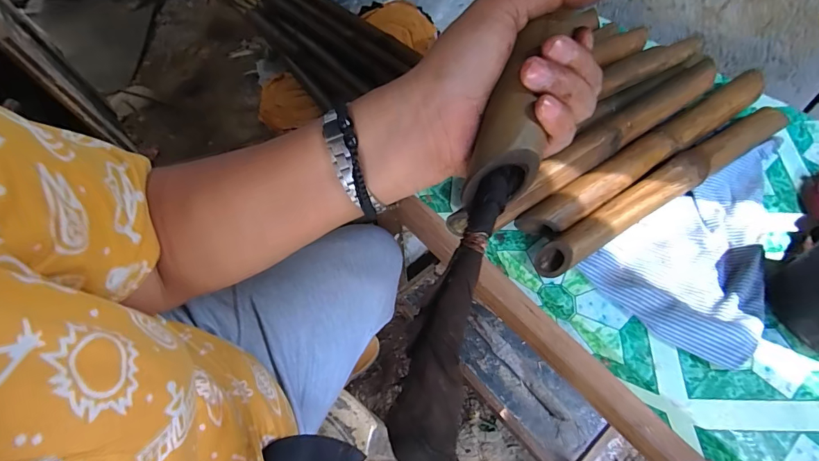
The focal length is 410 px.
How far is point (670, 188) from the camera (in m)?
0.401
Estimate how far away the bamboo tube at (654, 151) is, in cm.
42.9
